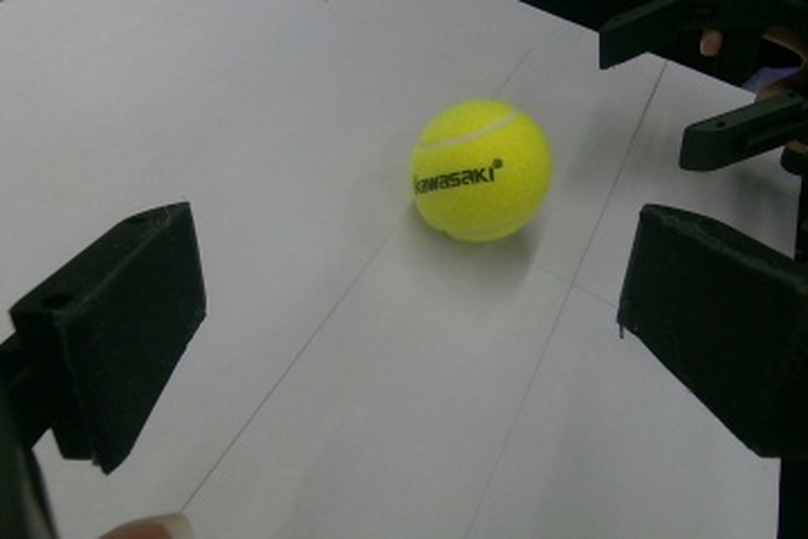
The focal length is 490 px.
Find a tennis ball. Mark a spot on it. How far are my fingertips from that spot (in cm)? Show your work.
Where the fingertips would meet: pixel (403, 248), depth ≈ 10.8 cm
Tennis ball: pixel (481, 167), depth ≈ 20.6 cm
Forward = object depth - fingertip depth = 20.6 - 10.8 = 9.8 cm
Right of the fingertips ≈ 3.7 cm
Down from the fingertips ≈ -3.9 cm
Total distance = sqrt(forward^2 + right^2 + down^2) = sqrt(9.8^2 + 3.7^2 + (-3.9)^2) = 11.2 cm
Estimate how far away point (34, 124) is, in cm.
25.7
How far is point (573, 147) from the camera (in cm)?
31.2
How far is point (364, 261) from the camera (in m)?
0.239
